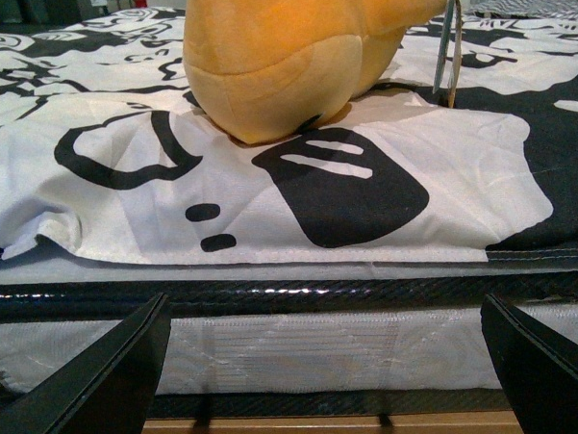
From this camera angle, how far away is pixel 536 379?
8.1 centimetres

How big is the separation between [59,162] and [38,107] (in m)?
0.10

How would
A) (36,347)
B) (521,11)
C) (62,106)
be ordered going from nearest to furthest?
1. (36,347)
2. (62,106)
3. (521,11)

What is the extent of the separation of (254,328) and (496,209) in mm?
126

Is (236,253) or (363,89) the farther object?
(363,89)

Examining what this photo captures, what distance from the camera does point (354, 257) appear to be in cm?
17.5

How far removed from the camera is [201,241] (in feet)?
0.57

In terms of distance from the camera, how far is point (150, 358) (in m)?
0.09

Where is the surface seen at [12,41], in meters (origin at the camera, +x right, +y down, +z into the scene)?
(-0.398, -0.253, 0.556)

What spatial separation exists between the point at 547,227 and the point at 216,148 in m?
0.16

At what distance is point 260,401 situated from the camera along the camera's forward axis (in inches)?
7.94

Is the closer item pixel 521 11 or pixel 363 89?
pixel 363 89

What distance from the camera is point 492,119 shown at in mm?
221

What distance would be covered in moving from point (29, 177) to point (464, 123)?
0.23 metres

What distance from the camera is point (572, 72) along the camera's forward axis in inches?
13.92

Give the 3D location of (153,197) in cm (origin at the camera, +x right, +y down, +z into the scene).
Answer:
(-6.4, -0.9, 18.1)

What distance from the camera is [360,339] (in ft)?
0.60

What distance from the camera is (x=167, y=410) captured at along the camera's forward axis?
19.9 centimetres

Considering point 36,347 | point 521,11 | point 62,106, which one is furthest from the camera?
point 521,11

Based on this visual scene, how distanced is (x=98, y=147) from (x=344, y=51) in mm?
137

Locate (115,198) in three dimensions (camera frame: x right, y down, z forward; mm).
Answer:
(-83, -9, 183)

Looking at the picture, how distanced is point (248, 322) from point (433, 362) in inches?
3.73
